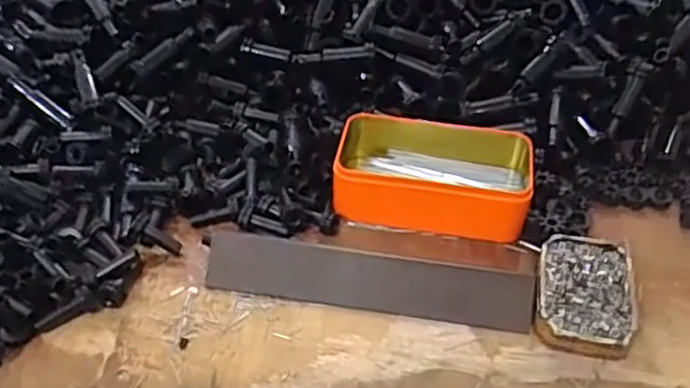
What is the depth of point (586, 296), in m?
0.45
